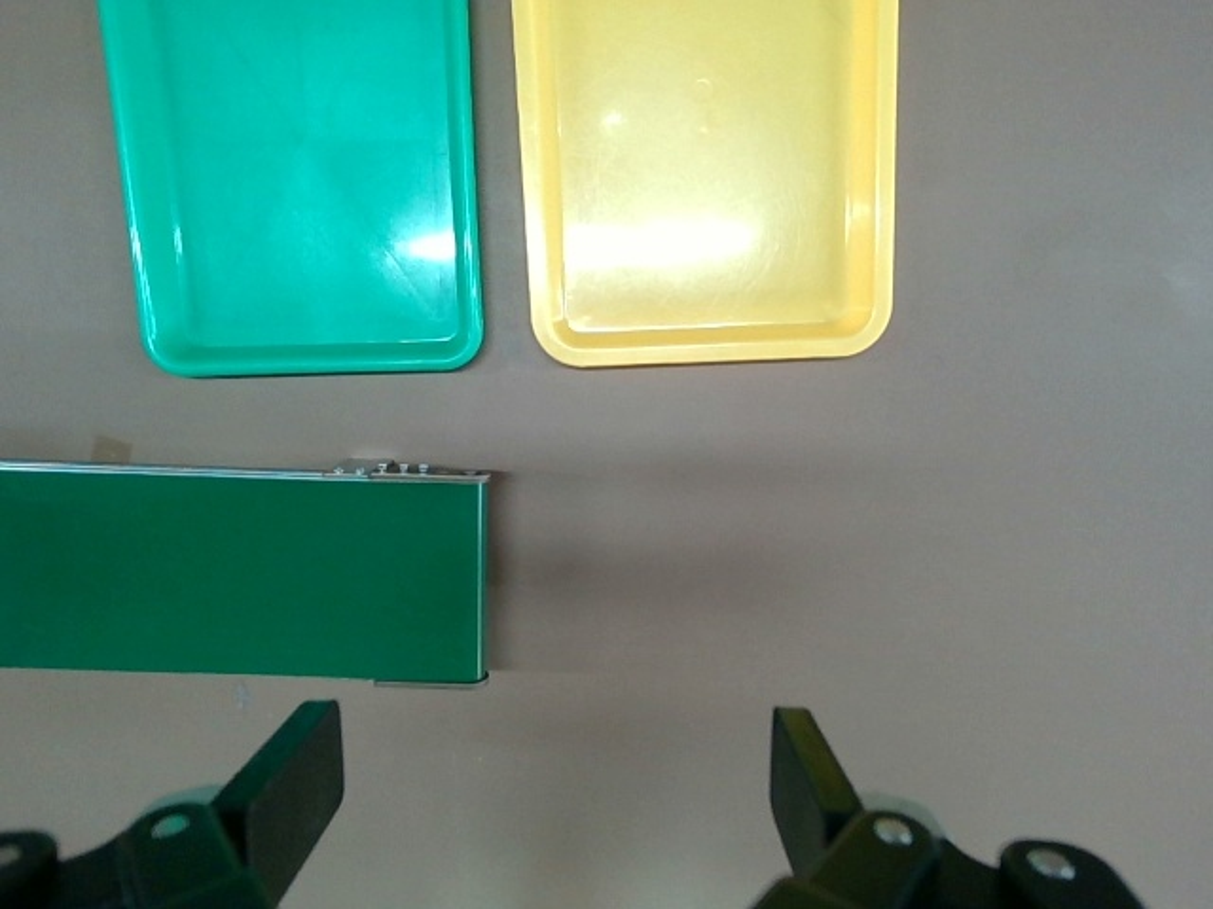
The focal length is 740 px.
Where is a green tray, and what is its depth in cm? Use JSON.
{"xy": [296, 160], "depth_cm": 54.1}
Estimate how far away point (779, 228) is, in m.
0.551
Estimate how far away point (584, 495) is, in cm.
58.3
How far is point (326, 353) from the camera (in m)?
0.555
